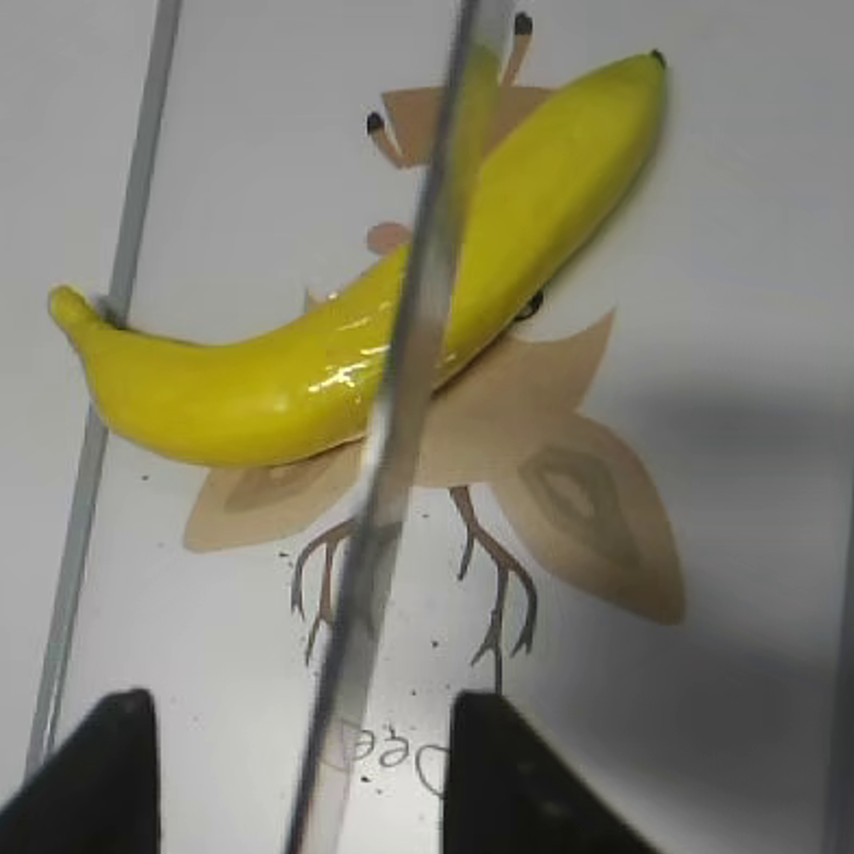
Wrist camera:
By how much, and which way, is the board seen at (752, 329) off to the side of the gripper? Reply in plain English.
I need to move sideways to line up with the board seen at (752, 329), and the move is 0.118 metres right.
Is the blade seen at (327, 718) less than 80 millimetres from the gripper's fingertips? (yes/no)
no
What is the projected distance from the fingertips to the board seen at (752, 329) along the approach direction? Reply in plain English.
Looking down the gripper's axis, the fingertips are behind the board seen at (752, 329) by 0.171 metres.
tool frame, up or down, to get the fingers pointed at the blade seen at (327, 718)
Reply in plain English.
To aim directly at the blade seen at (327, 718), the end effector must shift, in its own frame, down.
